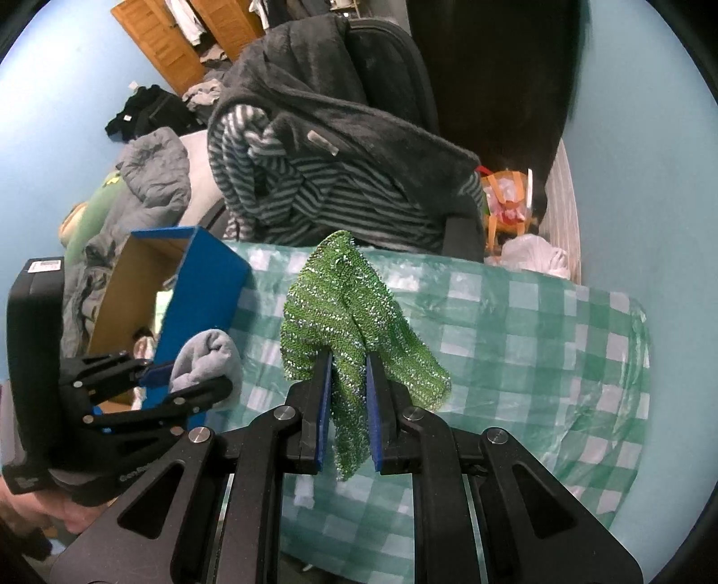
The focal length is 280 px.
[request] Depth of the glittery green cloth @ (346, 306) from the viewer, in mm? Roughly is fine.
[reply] around 124mm
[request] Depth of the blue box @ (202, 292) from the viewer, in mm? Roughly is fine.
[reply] around 302mm
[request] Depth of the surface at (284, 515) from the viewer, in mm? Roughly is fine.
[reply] around 239mm
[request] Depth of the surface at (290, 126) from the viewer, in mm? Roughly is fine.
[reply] around 395mm
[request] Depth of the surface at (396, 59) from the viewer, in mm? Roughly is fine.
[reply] around 292mm
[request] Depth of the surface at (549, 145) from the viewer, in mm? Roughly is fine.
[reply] around 675mm
